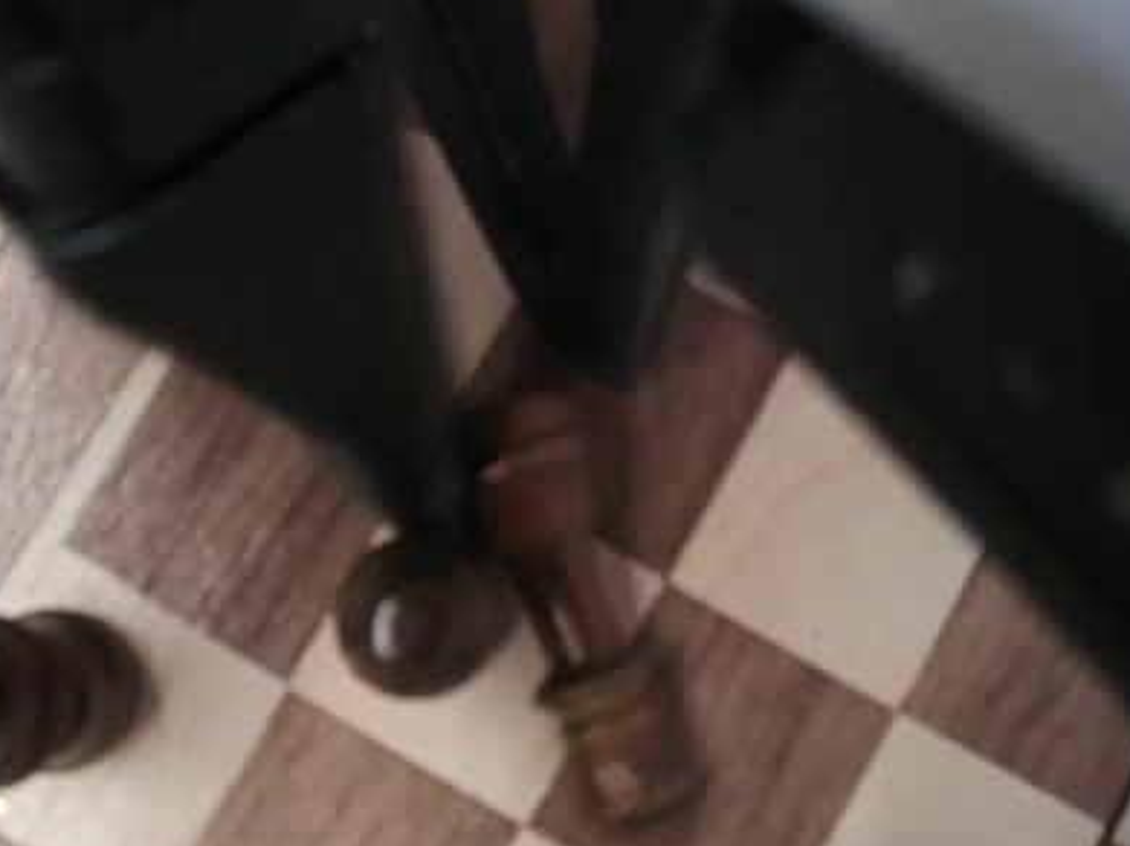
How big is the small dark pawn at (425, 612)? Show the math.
True size ≈ 1.2 cm
Endpoints: (403, 697), (441, 557)
Size in pixels = sqrt((441 - 403)^2 + (697 - 557)^2) = 145 px
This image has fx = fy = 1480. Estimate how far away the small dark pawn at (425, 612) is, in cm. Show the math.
Depth = focal length * true size / size in pixels = 1480 * 1.2 / 145 = 12.2 cm
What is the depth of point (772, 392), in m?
0.162
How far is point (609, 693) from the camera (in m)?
0.144
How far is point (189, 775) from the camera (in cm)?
15.6
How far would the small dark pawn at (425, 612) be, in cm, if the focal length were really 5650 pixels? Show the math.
Depth = focal length * true size / size in pixels = 5650 * 1.2 / 145 = 46.8 cm
